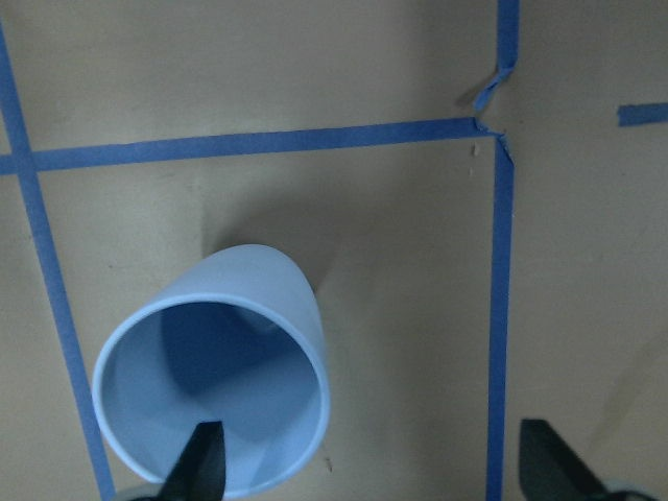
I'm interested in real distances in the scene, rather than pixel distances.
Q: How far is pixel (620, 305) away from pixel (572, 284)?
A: 3.1 centimetres
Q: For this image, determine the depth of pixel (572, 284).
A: 26.1 centimetres
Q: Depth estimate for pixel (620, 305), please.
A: 26.5 centimetres
